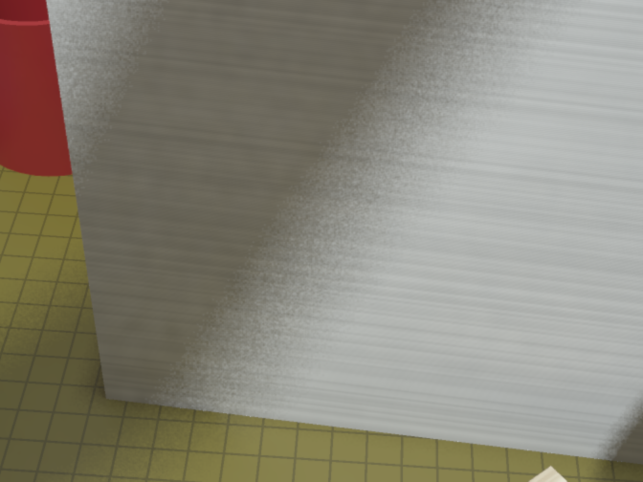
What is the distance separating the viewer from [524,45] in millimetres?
331

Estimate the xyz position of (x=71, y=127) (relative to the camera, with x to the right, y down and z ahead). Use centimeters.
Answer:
(-8.2, -3.7, 37.5)

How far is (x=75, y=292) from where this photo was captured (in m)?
0.52

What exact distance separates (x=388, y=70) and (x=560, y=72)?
0.168ft

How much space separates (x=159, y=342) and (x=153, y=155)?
9.8 cm

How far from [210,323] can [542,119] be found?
15.7 cm

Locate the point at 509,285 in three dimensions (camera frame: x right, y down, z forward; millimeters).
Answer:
(67, 16, 402)

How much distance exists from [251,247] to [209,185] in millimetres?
31

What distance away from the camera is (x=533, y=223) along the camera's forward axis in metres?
0.38

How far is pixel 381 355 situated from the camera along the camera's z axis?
1.436ft

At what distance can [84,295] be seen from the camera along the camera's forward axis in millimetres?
519

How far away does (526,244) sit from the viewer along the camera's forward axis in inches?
15.23

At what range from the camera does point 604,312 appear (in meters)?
0.41

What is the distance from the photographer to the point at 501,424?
45.9cm

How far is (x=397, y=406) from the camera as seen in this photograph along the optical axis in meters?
0.46

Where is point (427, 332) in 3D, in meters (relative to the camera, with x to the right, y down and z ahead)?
(0.040, 0.034, 0.425)
